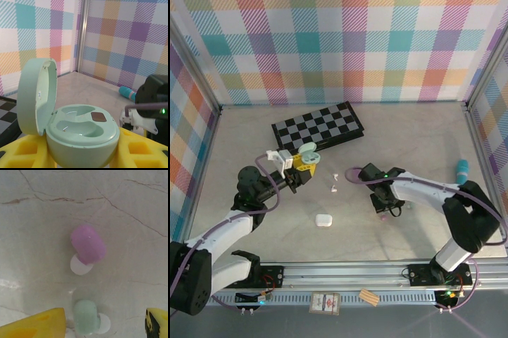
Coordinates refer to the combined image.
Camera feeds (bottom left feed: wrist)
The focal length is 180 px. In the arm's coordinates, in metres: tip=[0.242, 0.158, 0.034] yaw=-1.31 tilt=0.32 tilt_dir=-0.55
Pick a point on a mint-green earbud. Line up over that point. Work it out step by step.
Mint-green earbud: at (85, 316)
Where the gripper would land: (96, 295)
Gap right in the picture ≈ -0.007 m
Gap up in the picture ≈ -0.012 m
Picture right, in the arm's axes = (cos(yaw), sin(yaw)) = (cos(-1.31), sin(-1.31)) = (0.258, -0.966)
Picture up, in the arm's axes = (-sin(yaw), cos(yaw)) = (0.966, 0.258)
Move = gap right * picture right + gap up * picture up = -0.007 * (0.258, -0.966) + (-0.012) * (0.966, 0.258) = (-0.013, 0.004) m
Target = tip + move = (0.242, 0.158) + (-0.013, 0.004) = (0.229, 0.162) m
Length of the move = sqrt((-0.013)^2 + 0.004^2) = 0.014 m
Lined up to begin with (within 0.02 m)? 0.014 < 0.02, so yes
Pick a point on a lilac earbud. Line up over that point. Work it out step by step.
Lilac earbud: at (89, 244)
Where the gripper would land: (96, 295)
Gap right in the picture ≈ -0.006 m
Gap up in the picture ≈ 0.037 m
Picture right, in the arm's axes = (cos(yaw), sin(yaw)) = (cos(-1.31), sin(-1.31)) = (0.258, -0.966)
Picture up, in the arm's axes = (-sin(yaw), cos(yaw)) = (0.966, 0.258)
Move = gap right * picture right + gap up * picture up = -0.006 * (0.258, -0.966) + 0.037 * (0.966, 0.258) = (0.034, 0.015) m
Target = tip + move = (0.242, 0.158) + (0.034, 0.015) = (0.276, 0.173) m
Length of the move = sqrt(0.034^2 + 0.015^2) = 0.037 m
Lined up to begin with (within 0.02 m)? 0.037 >= 0.02, so no
